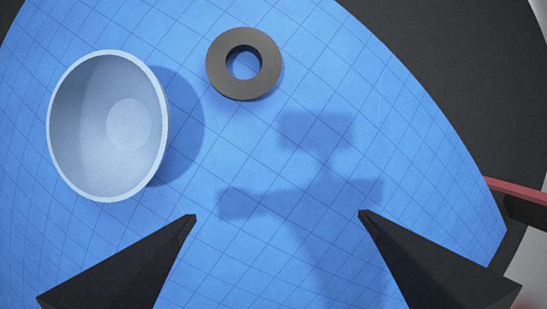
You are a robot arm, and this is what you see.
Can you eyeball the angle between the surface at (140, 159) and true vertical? 41°
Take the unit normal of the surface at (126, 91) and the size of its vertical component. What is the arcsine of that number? 46°
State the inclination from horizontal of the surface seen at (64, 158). 83°
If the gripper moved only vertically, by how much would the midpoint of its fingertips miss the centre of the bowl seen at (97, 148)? 139 mm
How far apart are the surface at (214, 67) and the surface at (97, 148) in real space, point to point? 134 mm
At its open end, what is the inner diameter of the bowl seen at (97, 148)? 107 mm
